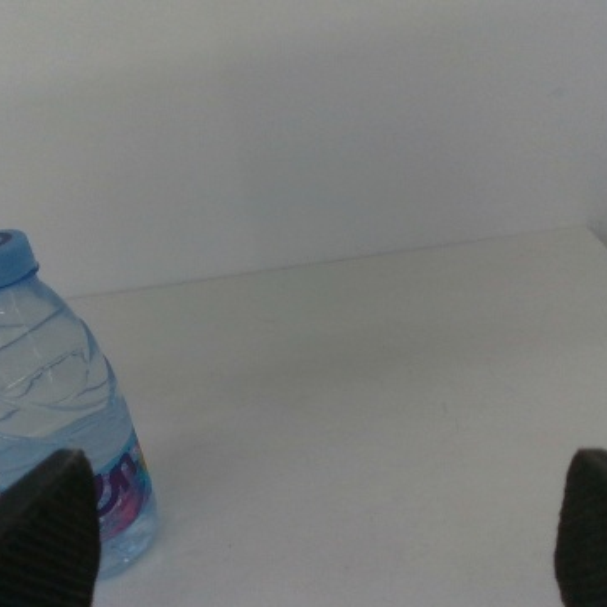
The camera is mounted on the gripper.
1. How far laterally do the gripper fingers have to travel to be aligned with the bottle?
Left by 106 millimeters
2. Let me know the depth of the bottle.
About 316 millimeters
